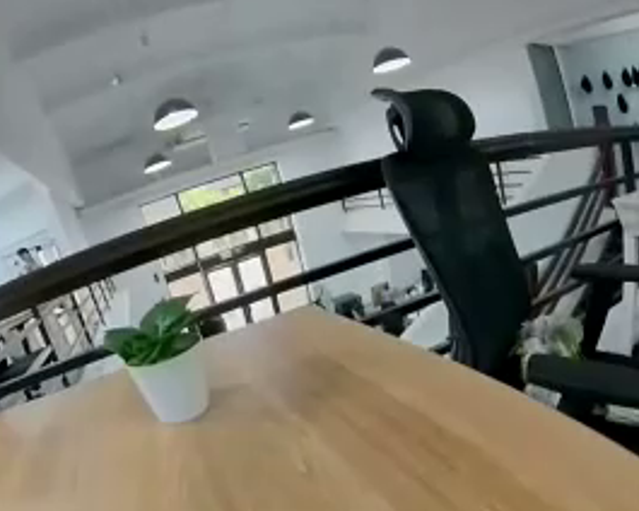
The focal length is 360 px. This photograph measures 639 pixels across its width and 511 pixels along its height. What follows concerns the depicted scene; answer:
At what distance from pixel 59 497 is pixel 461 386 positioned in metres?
0.484

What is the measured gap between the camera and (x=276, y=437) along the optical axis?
371 millimetres

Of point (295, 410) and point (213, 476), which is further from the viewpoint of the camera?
point (295, 410)

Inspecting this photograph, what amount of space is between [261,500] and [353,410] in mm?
158

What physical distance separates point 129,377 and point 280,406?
1.144ft

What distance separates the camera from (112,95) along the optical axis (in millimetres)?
5057

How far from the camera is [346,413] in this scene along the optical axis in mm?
405

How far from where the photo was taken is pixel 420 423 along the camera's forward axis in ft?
1.218

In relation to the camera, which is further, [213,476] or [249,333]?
[249,333]

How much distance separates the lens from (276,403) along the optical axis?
0.441 m

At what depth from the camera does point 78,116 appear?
5.052 m

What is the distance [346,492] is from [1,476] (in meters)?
0.467

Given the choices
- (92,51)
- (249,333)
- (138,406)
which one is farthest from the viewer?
(92,51)

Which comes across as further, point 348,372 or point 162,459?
point 348,372

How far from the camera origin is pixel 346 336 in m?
0.626

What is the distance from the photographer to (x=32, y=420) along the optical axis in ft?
1.512

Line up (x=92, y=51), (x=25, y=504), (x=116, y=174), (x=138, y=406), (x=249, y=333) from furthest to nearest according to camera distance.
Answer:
(x=116, y=174), (x=92, y=51), (x=249, y=333), (x=138, y=406), (x=25, y=504)

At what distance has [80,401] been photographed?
1.719ft

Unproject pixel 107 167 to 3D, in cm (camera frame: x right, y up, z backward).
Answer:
(-378.5, 191.9, -638.1)

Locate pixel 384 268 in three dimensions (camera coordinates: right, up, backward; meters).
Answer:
(1.589, -0.298, -9.839)

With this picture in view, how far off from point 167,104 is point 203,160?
3.387m

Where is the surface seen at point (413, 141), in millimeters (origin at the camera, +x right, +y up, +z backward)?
(196, 232, -830)

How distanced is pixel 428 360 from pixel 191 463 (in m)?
0.332
